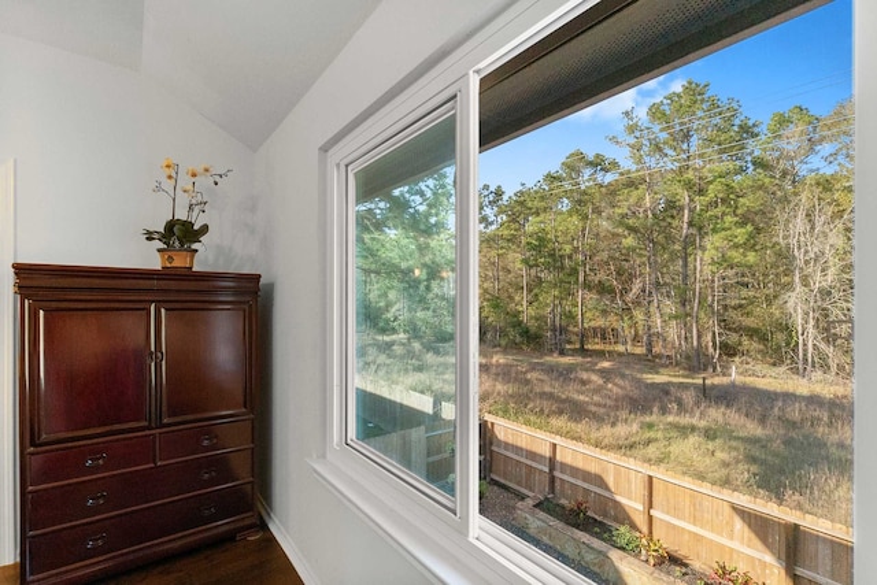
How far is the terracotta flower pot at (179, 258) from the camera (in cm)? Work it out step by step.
Opposite edges: (157, 250), (197, 251)
Actual span ~ 21.4 cm
Span in pixels = sqrt((197 - 157)**2 + (251 - 250)**2) = 40 px
Focal length ~ 430 px
Distance = focal length * actual span / span in pixels = 430 * 21.4 / 40 = 230.1 cm
